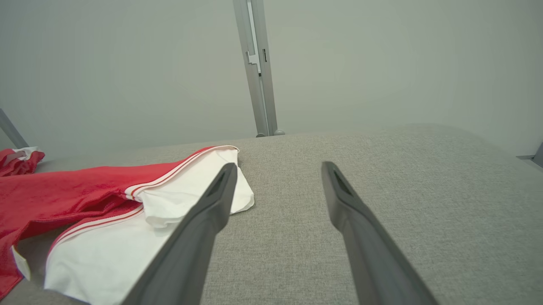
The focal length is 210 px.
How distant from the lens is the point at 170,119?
0.73 meters

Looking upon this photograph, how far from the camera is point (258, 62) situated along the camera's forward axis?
63.1 centimetres

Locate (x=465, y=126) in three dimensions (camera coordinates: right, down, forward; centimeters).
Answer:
(65.6, -8.9, 68.2)

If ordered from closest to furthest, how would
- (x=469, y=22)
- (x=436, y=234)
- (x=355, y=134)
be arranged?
(x=436, y=234) → (x=355, y=134) → (x=469, y=22)

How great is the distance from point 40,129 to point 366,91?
1216 millimetres

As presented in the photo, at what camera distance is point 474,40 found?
55.6 centimetres

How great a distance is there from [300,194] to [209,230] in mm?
197

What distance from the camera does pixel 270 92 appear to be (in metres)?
0.68

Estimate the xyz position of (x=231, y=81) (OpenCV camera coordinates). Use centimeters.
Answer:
(-12.3, -22.3, 65.6)

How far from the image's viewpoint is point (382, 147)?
1.121ft

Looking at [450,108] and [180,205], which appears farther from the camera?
[450,108]

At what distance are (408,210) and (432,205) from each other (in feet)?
0.10

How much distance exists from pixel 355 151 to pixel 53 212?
415mm

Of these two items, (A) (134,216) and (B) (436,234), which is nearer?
(B) (436,234)

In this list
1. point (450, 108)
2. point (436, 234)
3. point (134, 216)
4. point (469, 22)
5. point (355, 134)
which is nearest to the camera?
point (436, 234)

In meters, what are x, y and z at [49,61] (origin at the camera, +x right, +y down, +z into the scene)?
(-0.727, -0.299, 0.645)

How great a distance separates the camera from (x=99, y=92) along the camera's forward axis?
2.275ft

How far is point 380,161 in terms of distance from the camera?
306mm

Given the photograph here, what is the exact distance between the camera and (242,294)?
6.79 inches

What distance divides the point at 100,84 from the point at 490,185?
980 millimetres

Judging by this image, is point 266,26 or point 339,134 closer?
point 339,134

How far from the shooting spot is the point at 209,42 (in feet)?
1.98

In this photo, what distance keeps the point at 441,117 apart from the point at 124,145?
3.729 ft
